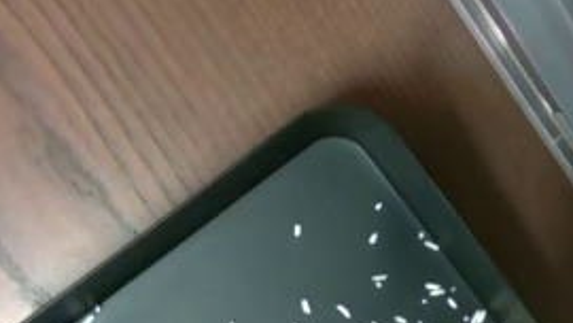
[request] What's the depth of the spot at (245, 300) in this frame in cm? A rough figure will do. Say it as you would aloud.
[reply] Twenty-nine centimetres
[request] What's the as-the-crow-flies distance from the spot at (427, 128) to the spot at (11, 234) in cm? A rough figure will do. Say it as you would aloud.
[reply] Seventeen centimetres
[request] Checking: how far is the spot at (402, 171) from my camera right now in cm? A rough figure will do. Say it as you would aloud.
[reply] Twenty-eight centimetres
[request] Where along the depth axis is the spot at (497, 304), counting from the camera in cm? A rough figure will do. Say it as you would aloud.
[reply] Twenty-eight centimetres
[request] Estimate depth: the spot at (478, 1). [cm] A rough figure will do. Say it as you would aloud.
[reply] Twenty-nine centimetres
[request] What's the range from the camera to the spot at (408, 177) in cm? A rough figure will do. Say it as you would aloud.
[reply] Twenty-eight centimetres
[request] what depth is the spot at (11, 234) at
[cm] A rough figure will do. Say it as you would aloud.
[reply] Twenty-nine centimetres
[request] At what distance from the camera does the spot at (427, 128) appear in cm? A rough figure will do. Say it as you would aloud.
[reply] Twenty-nine centimetres
